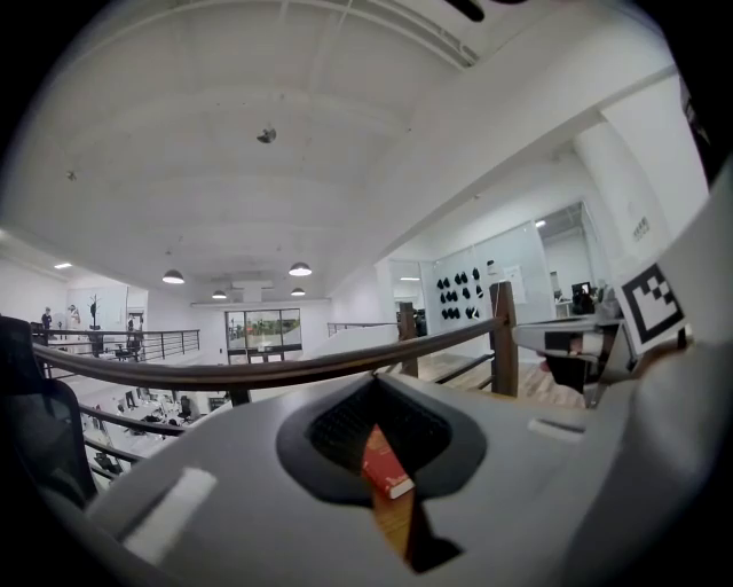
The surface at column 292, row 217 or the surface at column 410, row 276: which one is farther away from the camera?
The surface at column 410, row 276

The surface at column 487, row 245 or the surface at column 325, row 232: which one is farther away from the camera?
The surface at column 325, row 232

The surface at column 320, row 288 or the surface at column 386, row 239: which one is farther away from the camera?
The surface at column 320, row 288

